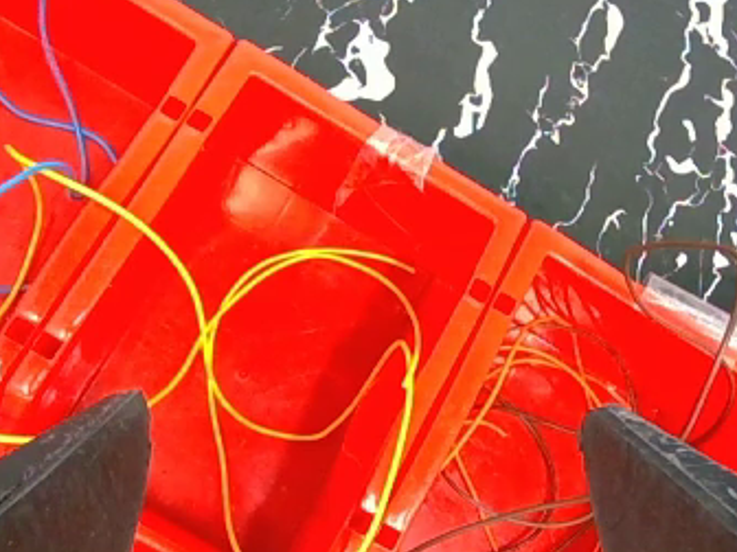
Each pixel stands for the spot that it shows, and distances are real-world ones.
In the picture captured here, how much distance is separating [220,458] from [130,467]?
0.676 ft

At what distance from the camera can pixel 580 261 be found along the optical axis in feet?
1.006

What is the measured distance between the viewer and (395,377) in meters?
0.309

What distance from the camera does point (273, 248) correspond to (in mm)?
362

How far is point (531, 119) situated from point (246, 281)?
158mm

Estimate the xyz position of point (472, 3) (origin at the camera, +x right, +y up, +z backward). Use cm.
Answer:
(5.0, 13.1, -41.6)

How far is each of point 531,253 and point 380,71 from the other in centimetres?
13.7

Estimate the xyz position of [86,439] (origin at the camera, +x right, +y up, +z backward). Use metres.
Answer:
(-0.038, -0.022, -0.116)

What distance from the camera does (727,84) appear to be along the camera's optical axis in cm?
43.7

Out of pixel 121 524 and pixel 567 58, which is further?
pixel 567 58

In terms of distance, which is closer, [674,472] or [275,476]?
[674,472]

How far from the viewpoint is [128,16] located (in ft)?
0.998

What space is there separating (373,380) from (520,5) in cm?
20.5

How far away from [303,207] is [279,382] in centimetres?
7.6

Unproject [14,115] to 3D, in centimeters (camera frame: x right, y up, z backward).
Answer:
(-14.4, 6.5, -35.2)

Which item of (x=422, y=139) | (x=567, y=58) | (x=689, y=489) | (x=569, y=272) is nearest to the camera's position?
(x=689, y=489)

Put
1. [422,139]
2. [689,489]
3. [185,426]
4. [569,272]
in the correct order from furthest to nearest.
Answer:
[422,139], [185,426], [569,272], [689,489]

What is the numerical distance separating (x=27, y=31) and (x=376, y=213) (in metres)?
0.164

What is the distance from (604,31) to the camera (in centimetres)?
42.8

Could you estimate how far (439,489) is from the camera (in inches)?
13.95

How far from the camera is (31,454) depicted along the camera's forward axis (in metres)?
0.108

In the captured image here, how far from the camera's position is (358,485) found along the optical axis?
0.931 ft

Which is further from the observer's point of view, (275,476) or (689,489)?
(275,476)
